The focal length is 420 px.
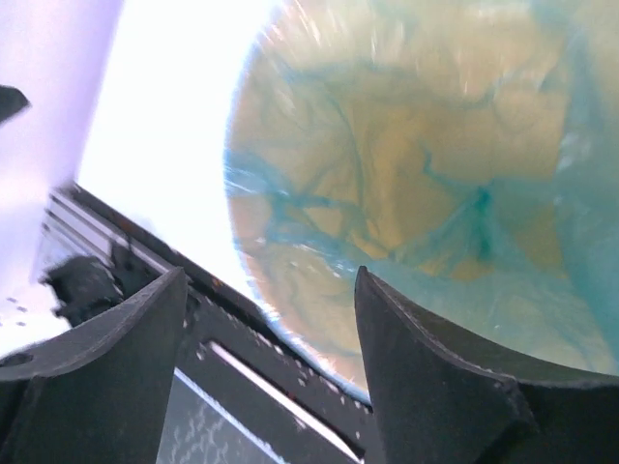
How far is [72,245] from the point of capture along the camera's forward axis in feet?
2.297

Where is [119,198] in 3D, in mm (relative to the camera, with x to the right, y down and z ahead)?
(-309, -54, 652)

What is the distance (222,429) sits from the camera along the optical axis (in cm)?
54.3

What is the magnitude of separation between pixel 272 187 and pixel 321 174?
0.112 ft

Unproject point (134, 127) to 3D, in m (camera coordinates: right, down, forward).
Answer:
(-0.276, -0.166, 0.635)

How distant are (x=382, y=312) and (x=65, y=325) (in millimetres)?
474

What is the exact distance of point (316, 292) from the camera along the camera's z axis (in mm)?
234

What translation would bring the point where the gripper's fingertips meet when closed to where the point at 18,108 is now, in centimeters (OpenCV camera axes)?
(-18.0, -10.0, 11.3)

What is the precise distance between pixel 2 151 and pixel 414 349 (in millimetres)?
774

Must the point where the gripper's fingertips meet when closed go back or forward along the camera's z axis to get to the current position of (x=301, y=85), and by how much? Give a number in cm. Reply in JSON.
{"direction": "forward", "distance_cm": 10.1}

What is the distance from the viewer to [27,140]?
2.169 feet

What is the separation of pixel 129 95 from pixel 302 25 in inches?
19.92

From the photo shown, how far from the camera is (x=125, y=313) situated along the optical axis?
0.099 metres

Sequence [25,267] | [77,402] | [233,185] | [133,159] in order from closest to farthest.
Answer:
[77,402] < [233,185] < [133,159] < [25,267]

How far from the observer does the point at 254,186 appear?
0.799 feet

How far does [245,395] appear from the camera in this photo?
1.723 ft

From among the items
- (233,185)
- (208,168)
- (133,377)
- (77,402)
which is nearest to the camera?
(77,402)

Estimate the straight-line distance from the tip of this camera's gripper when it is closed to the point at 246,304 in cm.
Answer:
39.8

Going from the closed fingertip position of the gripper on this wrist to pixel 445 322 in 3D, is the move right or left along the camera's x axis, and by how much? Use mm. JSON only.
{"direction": "right", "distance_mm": 46}

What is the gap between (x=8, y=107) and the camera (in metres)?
0.258

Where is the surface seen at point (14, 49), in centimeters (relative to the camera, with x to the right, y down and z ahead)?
(-45.0, -27.9, 59.3)

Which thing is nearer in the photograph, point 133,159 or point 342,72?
point 342,72

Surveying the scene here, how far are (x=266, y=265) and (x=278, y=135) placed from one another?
79 millimetres

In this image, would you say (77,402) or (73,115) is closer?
(77,402)

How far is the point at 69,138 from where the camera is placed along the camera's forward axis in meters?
0.720

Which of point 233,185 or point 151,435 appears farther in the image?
point 233,185

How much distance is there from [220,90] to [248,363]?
0.363 metres
